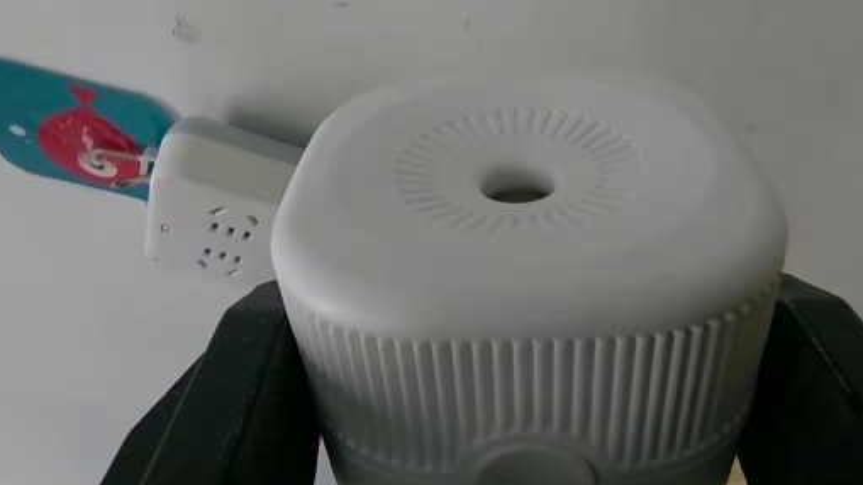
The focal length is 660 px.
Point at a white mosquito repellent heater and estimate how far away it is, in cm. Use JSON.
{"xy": [529, 265], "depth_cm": 6.5}
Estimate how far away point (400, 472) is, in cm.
7.4
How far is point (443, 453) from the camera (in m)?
0.070
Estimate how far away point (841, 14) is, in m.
0.210
